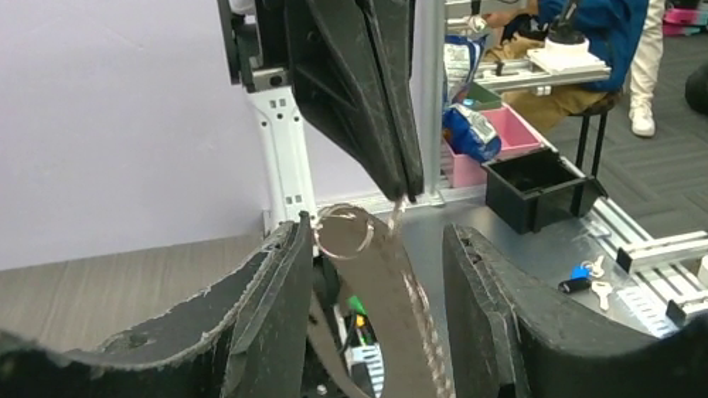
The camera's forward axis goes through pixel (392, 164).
Identify the key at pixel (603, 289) and give its position relative to the camera as x, y, z in cm, using the axes x right, y down, z forward. Answer: (29.6, 17.5, 77.3)
